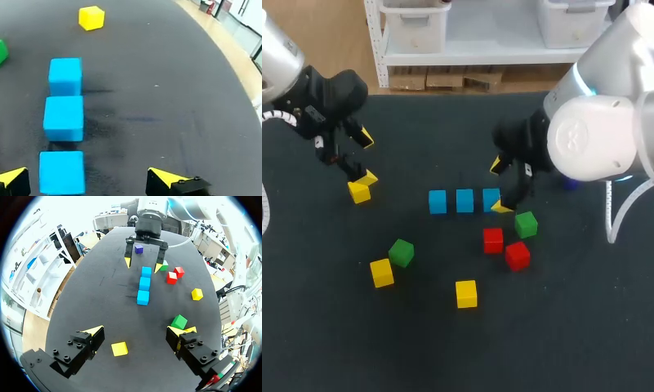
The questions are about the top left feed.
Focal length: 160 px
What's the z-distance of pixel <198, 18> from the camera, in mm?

2993

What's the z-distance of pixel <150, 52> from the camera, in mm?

247

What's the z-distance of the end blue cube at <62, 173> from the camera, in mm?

91

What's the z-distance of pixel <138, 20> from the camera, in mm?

313

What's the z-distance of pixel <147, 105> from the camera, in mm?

183

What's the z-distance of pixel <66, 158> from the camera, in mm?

96

